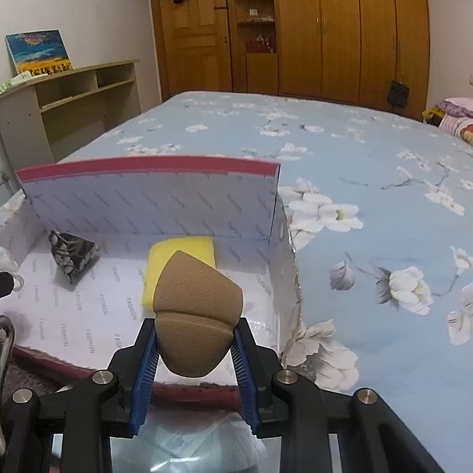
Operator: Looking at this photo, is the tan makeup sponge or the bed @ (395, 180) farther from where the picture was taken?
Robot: bed
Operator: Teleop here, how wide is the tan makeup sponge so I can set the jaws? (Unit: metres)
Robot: 0.036
